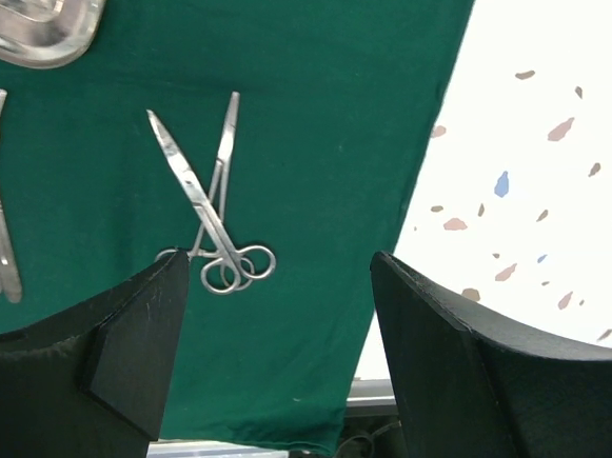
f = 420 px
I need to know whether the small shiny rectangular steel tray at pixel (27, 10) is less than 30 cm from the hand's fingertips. Yes
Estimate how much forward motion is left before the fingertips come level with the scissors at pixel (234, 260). That'd be 8.0 cm.
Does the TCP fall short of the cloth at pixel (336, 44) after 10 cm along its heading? Yes
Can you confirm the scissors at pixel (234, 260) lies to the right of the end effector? No
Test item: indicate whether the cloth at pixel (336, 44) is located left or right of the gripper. The cloth at pixel (336, 44)? right.
